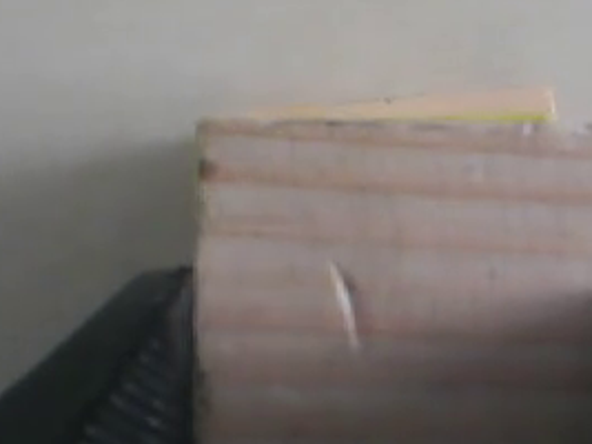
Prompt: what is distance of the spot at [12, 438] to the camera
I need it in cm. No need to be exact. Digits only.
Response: 9

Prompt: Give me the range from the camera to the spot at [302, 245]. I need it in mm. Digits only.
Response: 112

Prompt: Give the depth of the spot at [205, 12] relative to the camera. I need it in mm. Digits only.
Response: 319

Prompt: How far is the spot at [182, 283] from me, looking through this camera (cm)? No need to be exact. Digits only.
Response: 11

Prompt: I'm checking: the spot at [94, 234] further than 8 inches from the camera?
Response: yep

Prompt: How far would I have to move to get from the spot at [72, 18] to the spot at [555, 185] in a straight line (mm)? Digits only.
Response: 235

